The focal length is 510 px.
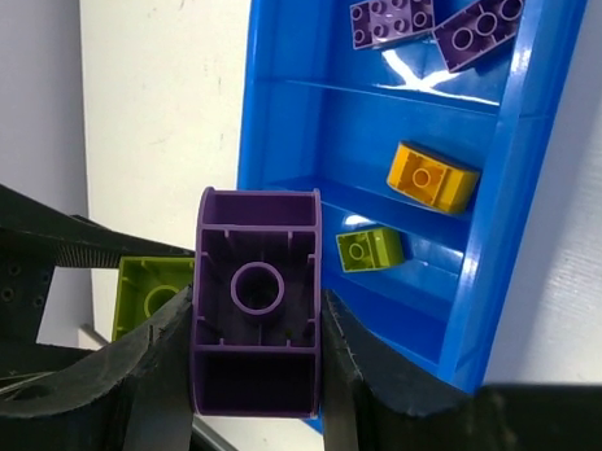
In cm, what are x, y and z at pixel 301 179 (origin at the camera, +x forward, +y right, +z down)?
(43.8, 0.0, -3.9)

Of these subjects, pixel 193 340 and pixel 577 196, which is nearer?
pixel 193 340

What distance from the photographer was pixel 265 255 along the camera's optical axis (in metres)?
0.138

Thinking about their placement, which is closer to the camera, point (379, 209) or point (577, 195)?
point (577, 195)

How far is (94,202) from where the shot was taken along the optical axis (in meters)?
0.757

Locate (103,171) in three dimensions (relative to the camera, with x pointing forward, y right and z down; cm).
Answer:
(72.2, -28.6, -7.8)

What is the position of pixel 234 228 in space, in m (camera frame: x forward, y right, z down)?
(0.129, -0.017, 0.001)

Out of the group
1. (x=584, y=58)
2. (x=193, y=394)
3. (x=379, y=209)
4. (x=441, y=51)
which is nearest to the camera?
(x=193, y=394)

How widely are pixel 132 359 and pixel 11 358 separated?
3.25 inches

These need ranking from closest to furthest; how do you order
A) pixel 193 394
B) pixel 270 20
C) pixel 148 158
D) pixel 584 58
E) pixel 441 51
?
pixel 193 394, pixel 584 58, pixel 441 51, pixel 270 20, pixel 148 158

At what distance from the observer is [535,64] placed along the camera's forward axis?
262 millimetres

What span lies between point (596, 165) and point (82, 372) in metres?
0.320

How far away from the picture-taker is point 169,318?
0.374 ft

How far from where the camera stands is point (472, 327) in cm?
32.5

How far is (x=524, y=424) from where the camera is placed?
3.3cm

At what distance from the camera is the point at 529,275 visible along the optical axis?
0.350 metres

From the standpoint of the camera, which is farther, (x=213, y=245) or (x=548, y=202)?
(x=548, y=202)

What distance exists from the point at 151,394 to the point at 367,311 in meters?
0.331

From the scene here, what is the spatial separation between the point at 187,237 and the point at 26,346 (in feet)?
1.522

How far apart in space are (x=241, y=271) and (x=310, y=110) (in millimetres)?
316

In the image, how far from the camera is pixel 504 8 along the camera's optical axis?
308 mm

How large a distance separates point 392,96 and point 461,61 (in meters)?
0.064

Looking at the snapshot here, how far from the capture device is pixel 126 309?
0.532 ft
